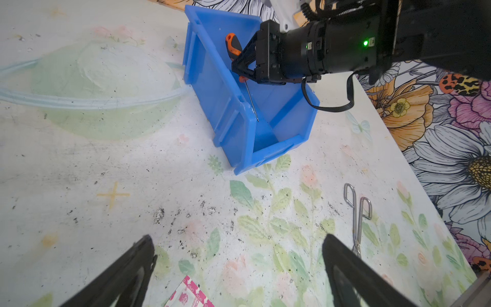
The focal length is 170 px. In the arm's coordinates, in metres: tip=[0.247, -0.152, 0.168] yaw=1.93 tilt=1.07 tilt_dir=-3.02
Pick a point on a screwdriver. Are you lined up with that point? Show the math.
Screwdriver: pixel (234, 48)
Spot straight below the gripper: (191, 256)
Offset right in the picture ≈ 0.018 m
Offset up in the picture ≈ 0.282 m
Picture right, in the arm's axes = (cos(yaw), sin(yaw)) = (cos(1.93), sin(1.93)) = (-0.352, 0.936)
Picture up, in the arm's axes = (-sin(yaw), cos(yaw)) = (-0.936, -0.352)
Move = offset right · picture right + offset up · picture up = 0.018 · (-0.352, 0.936) + 0.282 · (-0.936, -0.352) = (-0.270, -0.082) m
Target = tip + move = (0.247, -0.152) + (-0.270, -0.082) = (-0.023, -0.234) m
Length of the move = √((-0.270)² + (-0.082)²) = 0.282 m
Lined up (within 0.02 m)? 0.282 ≥ 0.02, so no
